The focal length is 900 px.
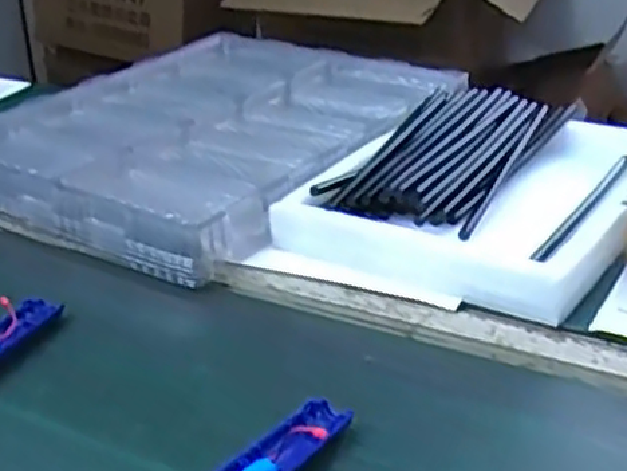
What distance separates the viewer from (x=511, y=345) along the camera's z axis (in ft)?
2.343

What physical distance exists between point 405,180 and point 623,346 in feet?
0.865

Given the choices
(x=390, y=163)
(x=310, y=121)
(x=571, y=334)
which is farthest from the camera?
(x=310, y=121)

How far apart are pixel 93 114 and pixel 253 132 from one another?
22.1 cm

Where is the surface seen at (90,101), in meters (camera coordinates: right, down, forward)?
(-0.300, -0.180, 1.191)

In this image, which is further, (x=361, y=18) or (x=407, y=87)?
(x=361, y=18)

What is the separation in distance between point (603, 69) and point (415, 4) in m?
0.501

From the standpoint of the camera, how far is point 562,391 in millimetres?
662

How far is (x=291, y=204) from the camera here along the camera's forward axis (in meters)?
0.860

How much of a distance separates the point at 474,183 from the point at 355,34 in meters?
1.301

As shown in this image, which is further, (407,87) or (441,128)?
(407,87)

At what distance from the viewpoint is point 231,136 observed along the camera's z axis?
1072mm

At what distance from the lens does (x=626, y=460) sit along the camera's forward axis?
0.601m

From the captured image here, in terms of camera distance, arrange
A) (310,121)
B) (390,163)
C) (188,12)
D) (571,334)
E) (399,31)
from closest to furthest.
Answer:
1. (571,334)
2. (390,163)
3. (310,121)
4. (399,31)
5. (188,12)

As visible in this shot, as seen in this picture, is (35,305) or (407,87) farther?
(407,87)

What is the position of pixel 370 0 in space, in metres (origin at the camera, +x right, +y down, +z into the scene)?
(0.133, -0.547, 2.083)

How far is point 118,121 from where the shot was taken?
1074 mm

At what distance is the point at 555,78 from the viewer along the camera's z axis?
217.5 cm

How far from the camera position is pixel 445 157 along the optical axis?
91.7 centimetres

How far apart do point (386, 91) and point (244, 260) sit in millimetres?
427

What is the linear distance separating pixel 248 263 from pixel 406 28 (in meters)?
1.336

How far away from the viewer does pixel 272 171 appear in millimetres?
912

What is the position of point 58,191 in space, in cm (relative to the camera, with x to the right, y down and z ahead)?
(-25.9, -4.5, 89.9)
